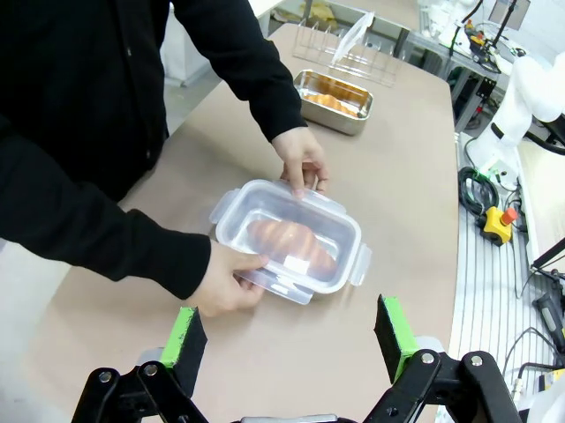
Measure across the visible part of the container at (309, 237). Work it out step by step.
Physical span ≈ 24.3 cm
Edge pixels: (218, 204), (364, 277)
Apparent span = sqrt((364 - 218)^2 + (277 - 204)^2) = 163 px
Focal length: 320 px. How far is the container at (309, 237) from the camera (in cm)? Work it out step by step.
Depth = focal length * physical span / apparent span = 320 * 24.3 / 163 = 47.7 cm
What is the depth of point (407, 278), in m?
0.498
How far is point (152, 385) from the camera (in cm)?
8.7
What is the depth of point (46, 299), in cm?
118.6
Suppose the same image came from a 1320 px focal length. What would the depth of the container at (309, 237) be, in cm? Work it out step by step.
Depth = focal length * physical span / apparent span = 1320 * 24.3 / 163 = 196.8 cm
